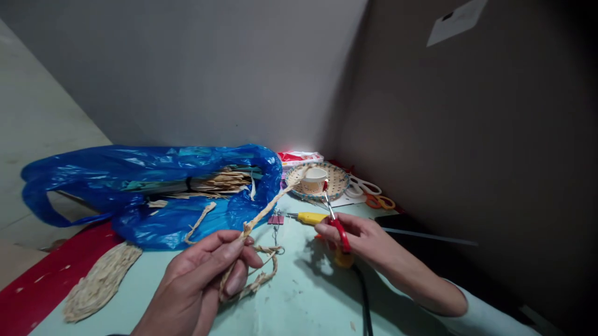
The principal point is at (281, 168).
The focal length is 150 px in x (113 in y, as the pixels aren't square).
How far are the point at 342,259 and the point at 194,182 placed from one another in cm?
38.4

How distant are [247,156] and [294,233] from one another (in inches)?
10.62

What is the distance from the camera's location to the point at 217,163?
1.231 ft

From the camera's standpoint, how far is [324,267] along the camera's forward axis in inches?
8.89

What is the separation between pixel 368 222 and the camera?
18.9 cm

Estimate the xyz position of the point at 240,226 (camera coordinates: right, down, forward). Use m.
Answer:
(-0.081, 0.151, 0.285)

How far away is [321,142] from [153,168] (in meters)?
0.522

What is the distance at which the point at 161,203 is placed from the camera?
0.361 m

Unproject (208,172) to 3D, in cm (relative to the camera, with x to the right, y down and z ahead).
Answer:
(-18.8, 1.4, 37.6)

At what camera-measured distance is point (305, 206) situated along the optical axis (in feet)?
1.177

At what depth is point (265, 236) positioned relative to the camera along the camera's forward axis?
27.8 cm

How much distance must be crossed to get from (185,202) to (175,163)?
5.21 inches

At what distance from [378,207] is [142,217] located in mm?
526

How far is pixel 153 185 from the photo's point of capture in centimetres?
37.8

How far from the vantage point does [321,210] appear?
0.345 m

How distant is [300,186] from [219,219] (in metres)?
0.234

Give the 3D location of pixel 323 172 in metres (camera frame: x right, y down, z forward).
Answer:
(0.108, 0.015, 0.371)

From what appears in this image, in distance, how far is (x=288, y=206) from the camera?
1.176ft
